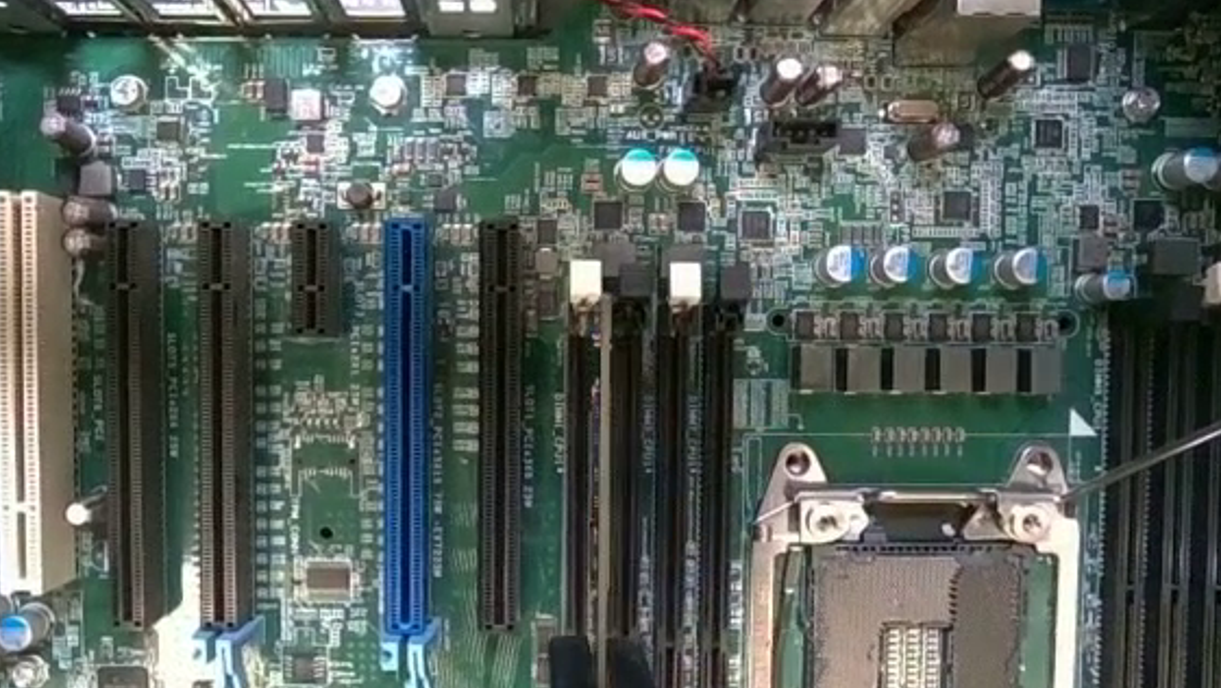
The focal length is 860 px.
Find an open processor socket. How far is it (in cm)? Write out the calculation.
Position in the image: (917, 634)
Edges: (749, 631), (1076, 631)
Apparent size = 1076 - 749 = 327 px
Actual size: about 7.6 cm
Distance from the camera = focal length * actual size / apparent size = 860 * 7.6 / 327 = 20.0 cm
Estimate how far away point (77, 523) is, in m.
0.184
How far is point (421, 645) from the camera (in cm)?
18.4
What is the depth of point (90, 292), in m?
0.193
